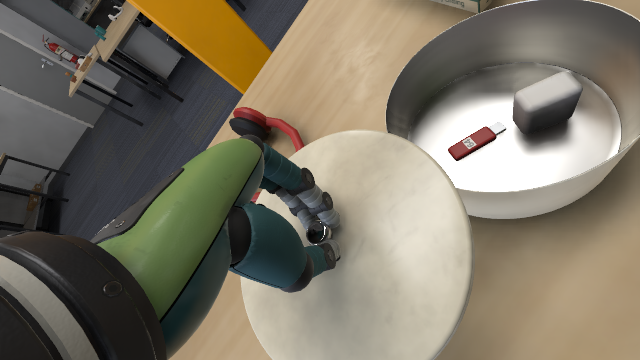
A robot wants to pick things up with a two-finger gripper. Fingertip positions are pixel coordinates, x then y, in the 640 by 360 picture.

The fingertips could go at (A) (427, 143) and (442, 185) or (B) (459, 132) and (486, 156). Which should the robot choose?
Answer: B

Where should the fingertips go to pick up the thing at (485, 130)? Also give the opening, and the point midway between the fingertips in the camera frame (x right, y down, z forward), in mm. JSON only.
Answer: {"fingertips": [[461, 126], [487, 162]], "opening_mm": 57, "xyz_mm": [178, -42, 293]}

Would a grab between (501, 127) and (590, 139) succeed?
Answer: No

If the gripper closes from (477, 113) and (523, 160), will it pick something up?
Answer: No

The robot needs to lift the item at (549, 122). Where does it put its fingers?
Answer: [[517, 88], [575, 133]]

